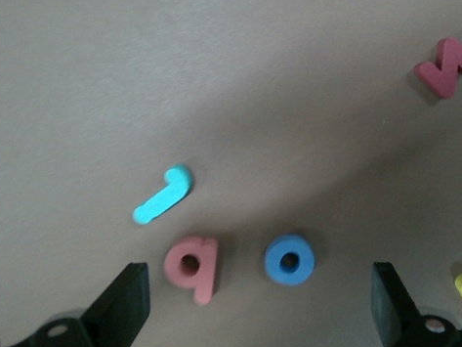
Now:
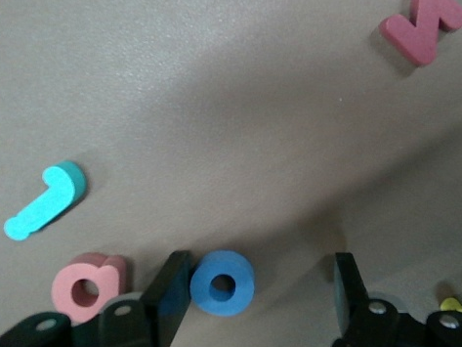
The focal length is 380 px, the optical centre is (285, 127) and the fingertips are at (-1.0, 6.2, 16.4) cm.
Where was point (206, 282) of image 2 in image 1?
[277, 259]
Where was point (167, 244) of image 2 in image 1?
[250, 229]
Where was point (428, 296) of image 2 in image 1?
[445, 273]
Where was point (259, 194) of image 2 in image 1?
[319, 191]
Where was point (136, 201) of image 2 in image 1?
[228, 196]
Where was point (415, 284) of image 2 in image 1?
[435, 264]
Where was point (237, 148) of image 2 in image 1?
[307, 156]
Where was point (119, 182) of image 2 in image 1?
[217, 181]
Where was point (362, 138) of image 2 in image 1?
[400, 151]
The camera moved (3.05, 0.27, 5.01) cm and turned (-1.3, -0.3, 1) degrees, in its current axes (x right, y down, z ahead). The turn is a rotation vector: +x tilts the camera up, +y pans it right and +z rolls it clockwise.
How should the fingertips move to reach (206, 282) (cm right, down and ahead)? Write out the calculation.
In image 1: (277, 259)
Lens distortion: small
With the camera's turn undone = (277, 259) rotated by (1.3, 0.3, -1) degrees = (281, 250)
Shift in x = 281 - 206 = 75 px
Pixels from centre = 281 - 285 = -4 px
Depth = (focal length * move right - pixels from centre * move ahead) / shift = (380 * 3.05 - (-4) * 5.01) / 75 = (1159 - (-20.04)) / 75 = 1179.04 / 75 = 15.7 cm
Right of the camera = (x - centre x) * depth / focal length = (206 - 285) * 15.7 / 380 = -3.3 cm
Down from the camera = (y - centre y) * depth / focal length = (282 - 127) * 15.7 / 380 = 6.4 cm
Offset = (right, down, depth) - fingertips = (-3.3, 6.4, 15.7) - (-1.0, 6.2, 16.4) = (-2.3, 0.2, -0.7) cm
Between the fingers? maybe
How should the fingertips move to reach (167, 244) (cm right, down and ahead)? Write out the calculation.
In image 1: (250, 229)
Lens distortion: small
With the camera's turn undone = (250, 229) rotated by (1.3, 0.3, -1) degrees = (254, 220)
Shift in x = 254 - 167 = 87 px
Pixels from centre = 254 - 285 = -31 px
Depth = (focal length * move right - pixels from centre * move ahead) / shift = (380 * 3.05 - (-31) * 5.01) / 87 = (1159 - (-155.31)) / 87 = 1314.31 / 87 = 15.1 cm
Right of the camera = (x - centre x) * depth / focal length = (167 - 285) * 15.1 / 380 = -4.7 cm
Down from the camera = (y - centre y) * depth / focal length = (244 - 127) * 15.1 / 380 = 4.6 cm
Offset = (right, down, depth) - fingertips = (-4.7, 4.6, 15.1) - (-1.0, 6.2, 16.4) = (-3.7, -1.6, -1.3) cm
Between the fingers? maybe
